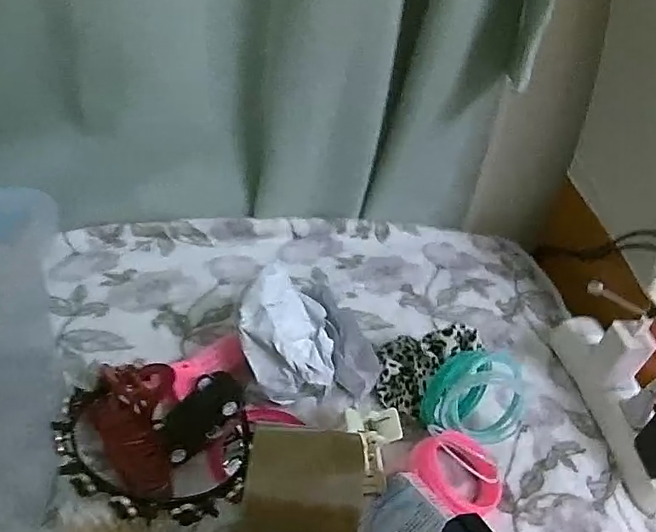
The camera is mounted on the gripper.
nearer the camera, the black beaded headband near (185, 510) or the crumpled paper near (290, 336): the black beaded headband
farther from lens, pixel (220, 398) or pixel (625, 308): pixel (625, 308)
the green curtain near (48, 39) camera distance: 357 mm
nearer of pixel (569, 264) and the leopard-print scrunchie near (418, 358): the leopard-print scrunchie near (418, 358)
pixel (639, 349) observed depth: 350 mm
